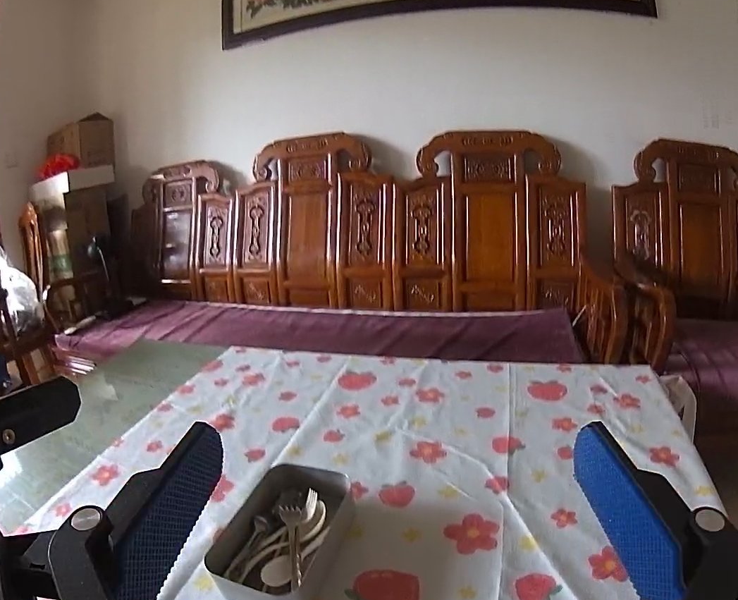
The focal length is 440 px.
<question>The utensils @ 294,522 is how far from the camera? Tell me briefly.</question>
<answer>Its depth is about 0.48 m.</answer>
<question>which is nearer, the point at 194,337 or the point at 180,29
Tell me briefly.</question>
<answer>The nearer one is the point at 194,337.</answer>
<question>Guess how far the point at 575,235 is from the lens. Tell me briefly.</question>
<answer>1.38 m from the camera.</answer>
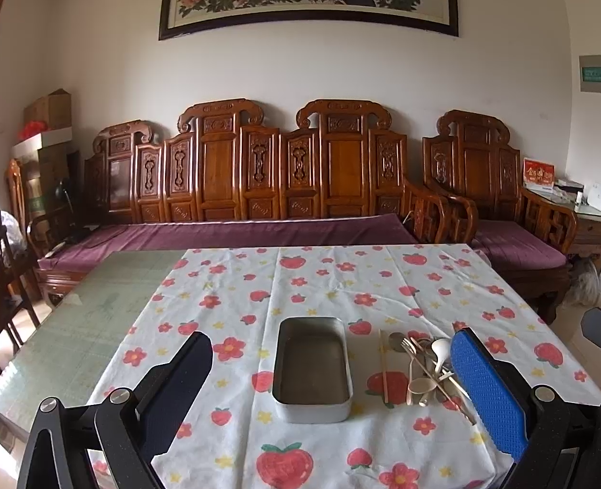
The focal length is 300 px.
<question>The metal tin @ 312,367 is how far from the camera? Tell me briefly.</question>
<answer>Its depth is about 0.50 m.</answer>
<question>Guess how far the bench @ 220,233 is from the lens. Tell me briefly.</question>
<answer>1.42 m from the camera.</answer>
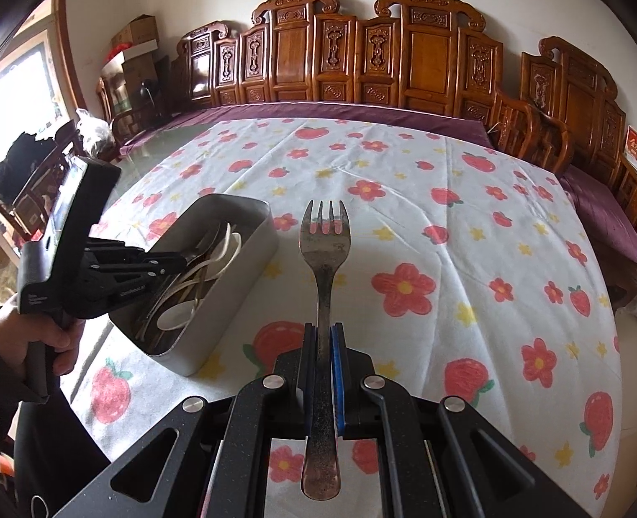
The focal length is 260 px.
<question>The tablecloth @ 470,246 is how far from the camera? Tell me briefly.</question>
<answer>Its depth is about 0.29 m.</answer>
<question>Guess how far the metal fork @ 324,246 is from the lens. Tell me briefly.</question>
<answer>0.13 m from the camera.</answer>
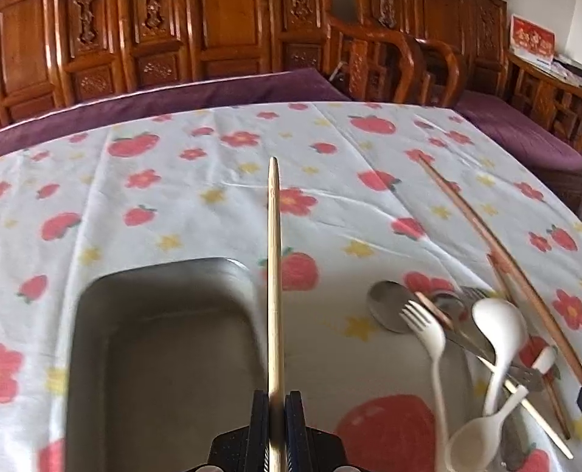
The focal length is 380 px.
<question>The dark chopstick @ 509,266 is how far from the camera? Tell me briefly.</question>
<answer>Its depth is about 0.35 m.</answer>
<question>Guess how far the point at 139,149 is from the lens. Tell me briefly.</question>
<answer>0.50 m from the camera.</answer>
